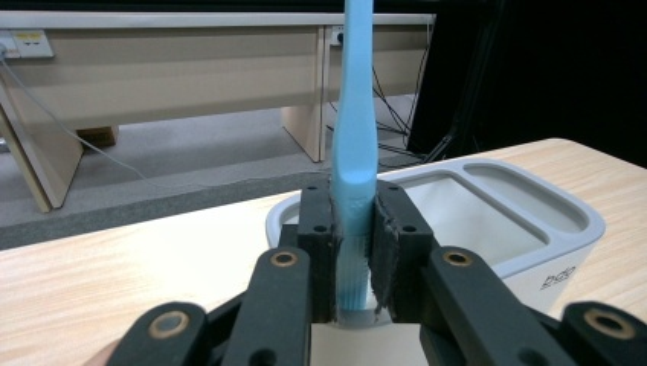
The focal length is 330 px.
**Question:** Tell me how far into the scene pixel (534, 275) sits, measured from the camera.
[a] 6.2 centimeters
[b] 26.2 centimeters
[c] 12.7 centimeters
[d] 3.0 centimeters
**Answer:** [c]

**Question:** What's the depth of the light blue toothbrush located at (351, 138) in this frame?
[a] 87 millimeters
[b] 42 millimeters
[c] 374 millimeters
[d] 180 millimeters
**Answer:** [a]

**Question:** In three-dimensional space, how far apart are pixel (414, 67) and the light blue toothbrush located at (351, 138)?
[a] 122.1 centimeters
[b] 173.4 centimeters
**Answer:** [b]

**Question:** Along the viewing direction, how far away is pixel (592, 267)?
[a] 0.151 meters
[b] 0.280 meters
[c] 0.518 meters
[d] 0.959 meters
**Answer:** [b]

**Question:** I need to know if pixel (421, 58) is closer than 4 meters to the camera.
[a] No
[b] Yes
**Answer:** [b]

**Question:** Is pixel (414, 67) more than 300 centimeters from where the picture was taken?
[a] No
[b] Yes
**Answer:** [a]

